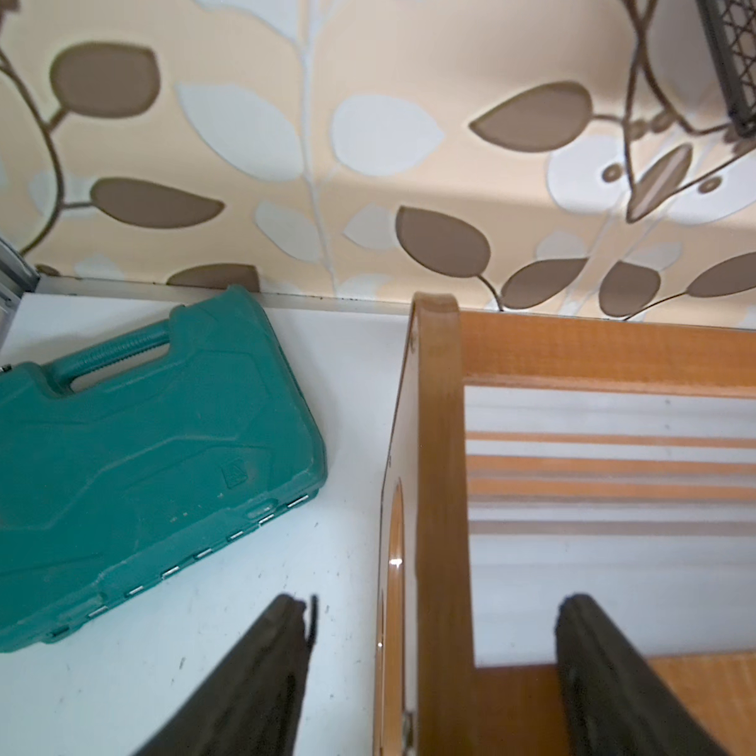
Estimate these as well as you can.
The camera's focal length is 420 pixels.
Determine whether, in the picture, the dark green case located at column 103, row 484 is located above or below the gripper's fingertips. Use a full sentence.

In the picture, the dark green case located at column 103, row 484 is above the gripper's fingertips.

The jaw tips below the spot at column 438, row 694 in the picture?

No.

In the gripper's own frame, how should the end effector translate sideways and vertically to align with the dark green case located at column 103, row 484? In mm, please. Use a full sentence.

The in-plane displacement from the gripper axis to the dark green case located at column 103, row 484 amounts to 242 mm left and 115 mm down.

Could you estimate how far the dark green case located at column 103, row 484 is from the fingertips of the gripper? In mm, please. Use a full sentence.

The dark green case located at column 103, row 484 sits 322 mm from the gripper's fingertips.

